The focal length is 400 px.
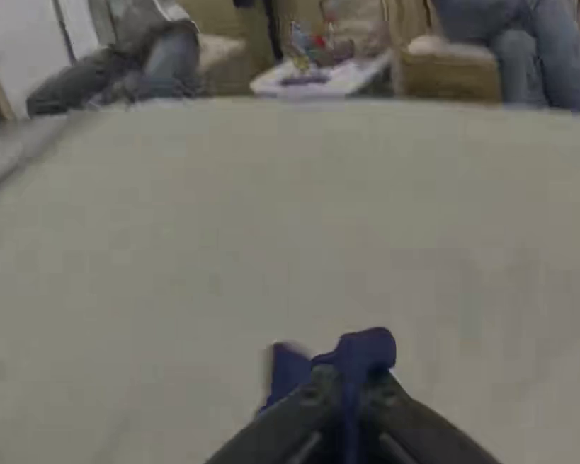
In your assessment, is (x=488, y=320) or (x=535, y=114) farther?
(x=535, y=114)

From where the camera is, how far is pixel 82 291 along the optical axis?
0.412 metres

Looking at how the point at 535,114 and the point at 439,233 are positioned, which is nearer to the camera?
the point at 439,233

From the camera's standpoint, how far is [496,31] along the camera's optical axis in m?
0.830

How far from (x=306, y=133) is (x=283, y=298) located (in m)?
0.335

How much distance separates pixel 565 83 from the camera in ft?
2.292

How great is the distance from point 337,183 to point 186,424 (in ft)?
1.046

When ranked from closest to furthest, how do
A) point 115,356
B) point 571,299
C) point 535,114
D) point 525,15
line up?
1. point 571,299
2. point 115,356
3. point 535,114
4. point 525,15

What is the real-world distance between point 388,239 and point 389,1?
2.995 ft

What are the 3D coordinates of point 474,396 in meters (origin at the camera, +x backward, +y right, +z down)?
(-0.244, 0.123, 0.116)

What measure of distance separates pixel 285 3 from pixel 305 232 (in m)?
1.509

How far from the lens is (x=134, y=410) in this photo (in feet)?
0.942

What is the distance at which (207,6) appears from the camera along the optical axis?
165.8cm

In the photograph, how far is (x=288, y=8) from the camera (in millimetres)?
1568

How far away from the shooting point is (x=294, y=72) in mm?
1392

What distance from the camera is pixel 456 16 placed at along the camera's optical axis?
0.940 meters

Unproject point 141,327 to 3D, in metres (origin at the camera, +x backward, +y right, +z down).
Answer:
(-0.356, -0.139, 0.089)

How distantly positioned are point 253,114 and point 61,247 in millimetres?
405

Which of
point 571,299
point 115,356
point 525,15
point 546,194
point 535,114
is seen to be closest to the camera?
point 571,299

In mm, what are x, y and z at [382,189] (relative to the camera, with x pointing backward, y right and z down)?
(-453, 106, -48)

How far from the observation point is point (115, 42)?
1.185 metres

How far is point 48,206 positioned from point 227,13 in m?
1.415

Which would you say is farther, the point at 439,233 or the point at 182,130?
the point at 182,130
